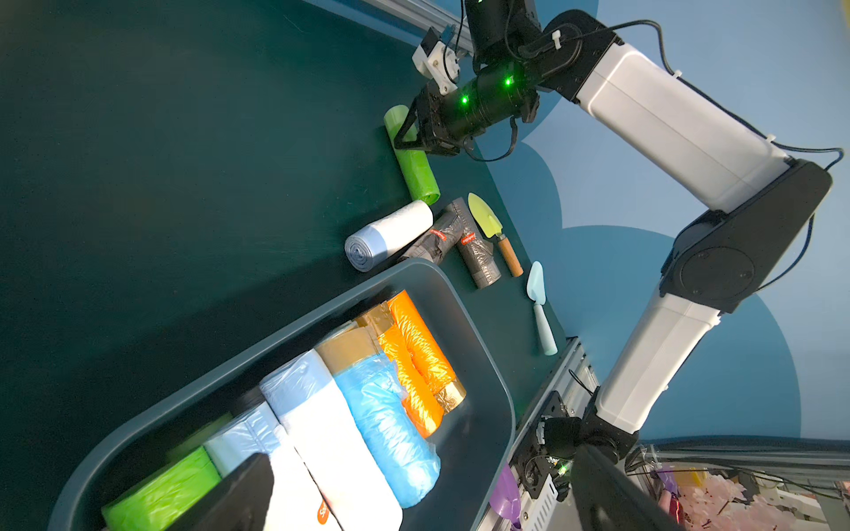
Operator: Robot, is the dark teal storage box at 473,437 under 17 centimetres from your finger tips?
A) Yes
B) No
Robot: B
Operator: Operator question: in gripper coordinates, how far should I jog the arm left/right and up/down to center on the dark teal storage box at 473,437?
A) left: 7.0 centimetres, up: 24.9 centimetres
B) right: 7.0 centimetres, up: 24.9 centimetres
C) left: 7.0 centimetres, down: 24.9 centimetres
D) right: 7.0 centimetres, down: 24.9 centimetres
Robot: D
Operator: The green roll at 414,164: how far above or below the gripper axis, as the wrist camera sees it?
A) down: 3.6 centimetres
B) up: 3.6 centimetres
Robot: B
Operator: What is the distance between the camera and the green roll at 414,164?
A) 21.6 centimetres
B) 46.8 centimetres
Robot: B
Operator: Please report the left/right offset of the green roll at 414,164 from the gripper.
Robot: Left: 0.8 centimetres
